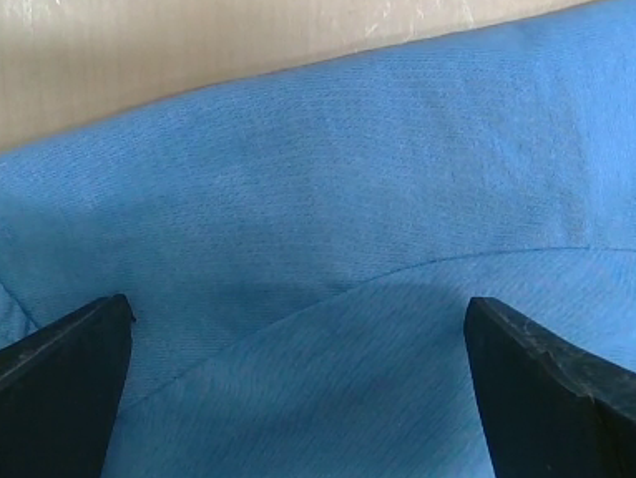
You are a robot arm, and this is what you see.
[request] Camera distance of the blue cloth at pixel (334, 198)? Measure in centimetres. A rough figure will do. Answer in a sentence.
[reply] The camera is separated from the blue cloth at pixel (334, 198) by 14 centimetres.
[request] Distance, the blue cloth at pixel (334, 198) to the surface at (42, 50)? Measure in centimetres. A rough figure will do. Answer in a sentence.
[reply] The 3D distance between the blue cloth at pixel (334, 198) and the surface at (42, 50) comes to 7 centimetres.
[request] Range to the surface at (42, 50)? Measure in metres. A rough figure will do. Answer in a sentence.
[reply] The estimated depth of the surface at (42, 50) from the camera is 0.13 metres.
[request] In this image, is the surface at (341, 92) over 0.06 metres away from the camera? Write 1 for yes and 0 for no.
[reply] 1
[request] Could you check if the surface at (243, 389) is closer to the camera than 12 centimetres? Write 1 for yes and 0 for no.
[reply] 0
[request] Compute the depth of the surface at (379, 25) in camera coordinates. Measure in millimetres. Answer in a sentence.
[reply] The distance between the lens and the surface at (379, 25) is 147 millimetres.
